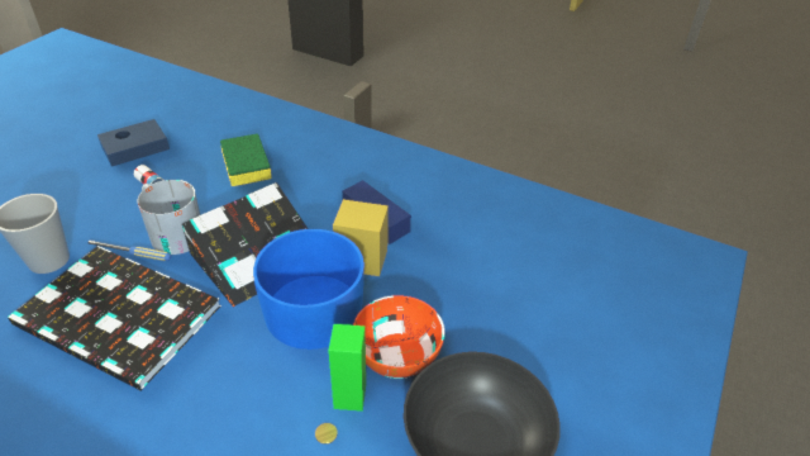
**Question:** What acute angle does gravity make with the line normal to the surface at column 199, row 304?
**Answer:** about 0°

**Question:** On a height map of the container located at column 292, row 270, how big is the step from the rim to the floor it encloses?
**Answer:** about 8.3 cm

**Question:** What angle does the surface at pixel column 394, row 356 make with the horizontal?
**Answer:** about 0°

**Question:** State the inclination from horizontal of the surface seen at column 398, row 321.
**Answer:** about 60°

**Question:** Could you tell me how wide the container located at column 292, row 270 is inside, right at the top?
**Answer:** about 13.1 cm

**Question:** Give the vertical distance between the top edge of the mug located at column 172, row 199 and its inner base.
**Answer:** about 7.5 cm

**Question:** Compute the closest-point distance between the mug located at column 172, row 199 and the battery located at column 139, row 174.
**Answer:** about 5.3 cm

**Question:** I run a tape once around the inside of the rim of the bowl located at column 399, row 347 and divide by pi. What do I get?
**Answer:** about 10.7 cm

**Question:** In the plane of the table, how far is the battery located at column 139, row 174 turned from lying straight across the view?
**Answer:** about 42°

